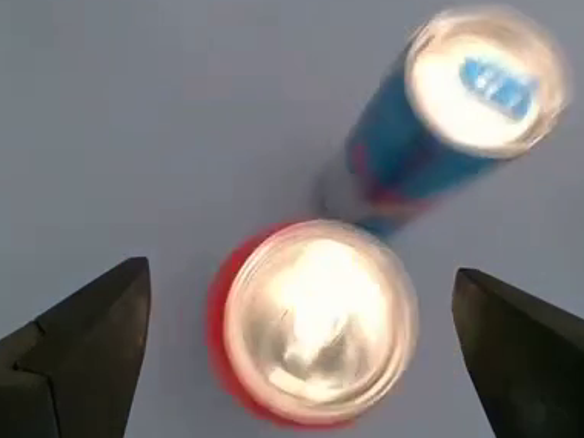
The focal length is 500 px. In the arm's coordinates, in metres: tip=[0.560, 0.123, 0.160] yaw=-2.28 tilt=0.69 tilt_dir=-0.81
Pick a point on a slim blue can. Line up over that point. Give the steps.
Slim blue can: at (464, 97)
Going straight down, the gripper lands at: (284, 313)
Error right in the image ≈ 0.057 m
Error up in the image ≈ 0.066 m
Image right, in the arm's axes = (cos(yaw), sin(yaw)) = (cos(-2.28), sin(-2.28)) = (-0.651, -0.759)
Image up, in the arm's axes = (-sin(yaw), cos(yaw)) = (0.759, -0.651)
Move = error right * image right + error up * image up = 0.057 * (-0.651, -0.759) + 0.066 * (0.759, -0.651) = (0.013, -0.086) m
Goal = tip + move = (0.560, 0.123) + (0.013, -0.086) = (0.573, 0.037) m
Length of the move = sqrt(0.013^2 + (-0.086)^2) = 0.087 m
Lined up to begin with (within 0.02 m)? 0.087 >= 0.02, so no
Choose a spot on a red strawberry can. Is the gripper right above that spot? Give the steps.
Red strawberry can: at (306, 318)
Going straight down, the gripper lands at: (284, 313)
Error right in the image ≈ 0.006 m
Error up in the image ≈ -0.003 m
Image right, in the arm's axes = (cos(yaw), sin(yaw)) = (cos(-2.28), sin(-2.28)) = (-0.651, -0.759)
Image up, in the arm's axes = (-sin(yaw), cos(yaw)) = (0.759, -0.651)
Move = error right * image right + error up * image up = 0.006 * (-0.651, -0.759) + (-0.003) * (0.759, -0.651) = (-0.006, -0.003) m
Goal = tip + move = (0.560, 0.123) + (-0.006, -0.003) = (0.554, 0.120) m
Length of the move = sqrt((-0.006)^2 + (-0.003)^2) = 0.007 m
Lined up (within 0.02 m)? 0.007 < 0.02, so yes
